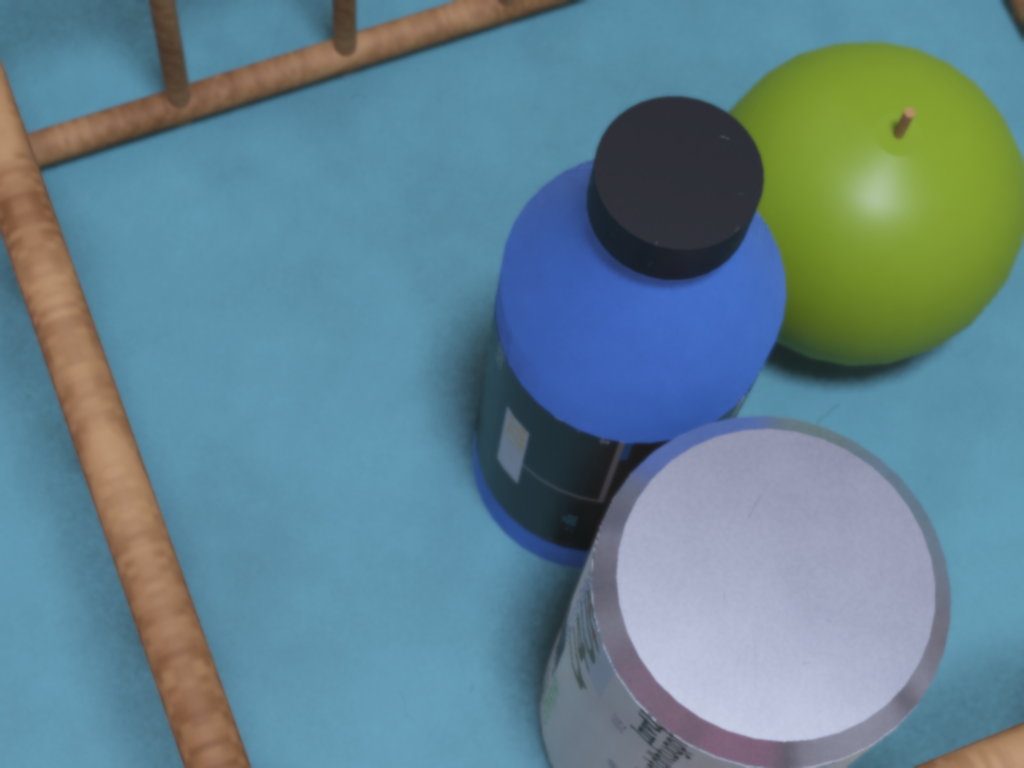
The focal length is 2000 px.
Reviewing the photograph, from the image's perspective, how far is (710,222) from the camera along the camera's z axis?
346 millimetres

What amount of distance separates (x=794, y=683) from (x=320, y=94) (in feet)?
0.780

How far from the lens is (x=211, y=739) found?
29.2 cm

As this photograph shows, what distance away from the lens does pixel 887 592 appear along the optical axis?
0.361m

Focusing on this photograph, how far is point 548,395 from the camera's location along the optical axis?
393 mm

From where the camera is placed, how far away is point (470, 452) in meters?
0.494

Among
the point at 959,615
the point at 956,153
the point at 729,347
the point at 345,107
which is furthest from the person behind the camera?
the point at 345,107

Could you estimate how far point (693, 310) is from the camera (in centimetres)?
36.7

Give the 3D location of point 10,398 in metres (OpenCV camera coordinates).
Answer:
(-0.123, 0.004, 0.491)

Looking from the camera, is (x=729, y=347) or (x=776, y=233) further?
(x=776, y=233)

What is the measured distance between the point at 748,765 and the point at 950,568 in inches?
6.13

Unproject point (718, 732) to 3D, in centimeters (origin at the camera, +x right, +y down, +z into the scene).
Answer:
(3.6, 6.1, 35.1)

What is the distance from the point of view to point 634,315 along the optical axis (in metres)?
0.367

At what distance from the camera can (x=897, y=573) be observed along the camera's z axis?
0.362 metres

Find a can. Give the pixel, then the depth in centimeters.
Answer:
(749,607), 35.8 centimeters

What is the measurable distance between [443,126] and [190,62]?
0.226 ft

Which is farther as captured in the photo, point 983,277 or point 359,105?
point 359,105
